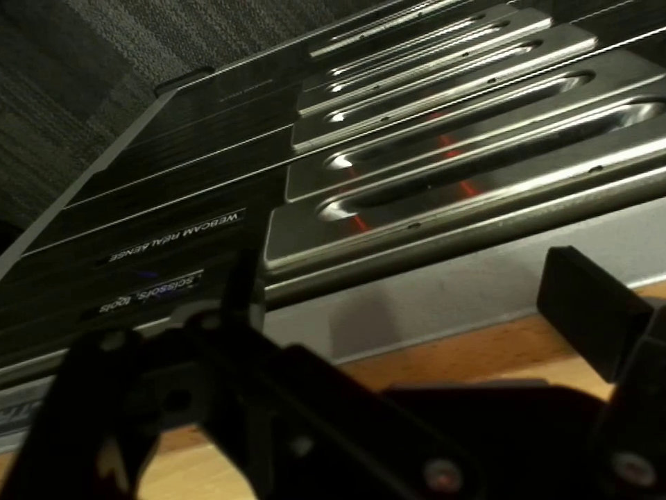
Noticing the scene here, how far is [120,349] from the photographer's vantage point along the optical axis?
0.337ft

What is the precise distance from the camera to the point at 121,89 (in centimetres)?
110.9

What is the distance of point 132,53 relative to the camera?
107.3cm

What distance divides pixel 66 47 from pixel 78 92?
9.3cm

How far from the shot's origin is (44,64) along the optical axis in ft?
3.543

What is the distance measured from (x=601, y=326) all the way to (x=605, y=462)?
65mm

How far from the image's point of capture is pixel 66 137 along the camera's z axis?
1.157 m

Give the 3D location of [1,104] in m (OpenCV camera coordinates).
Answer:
(-0.730, -0.320, 1.115)

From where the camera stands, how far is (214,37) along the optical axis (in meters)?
1.059

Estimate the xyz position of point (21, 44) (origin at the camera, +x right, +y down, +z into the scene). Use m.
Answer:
(-0.650, -0.429, 1.060)

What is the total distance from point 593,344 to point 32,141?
4.269ft

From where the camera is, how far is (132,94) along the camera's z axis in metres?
1.114

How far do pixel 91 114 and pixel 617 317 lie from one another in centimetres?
122.2

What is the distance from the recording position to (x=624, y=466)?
0.223 feet

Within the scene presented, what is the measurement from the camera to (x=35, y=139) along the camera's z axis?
45.51 inches

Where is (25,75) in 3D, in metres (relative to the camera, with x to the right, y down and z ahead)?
(-0.661, -0.375, 1.089)
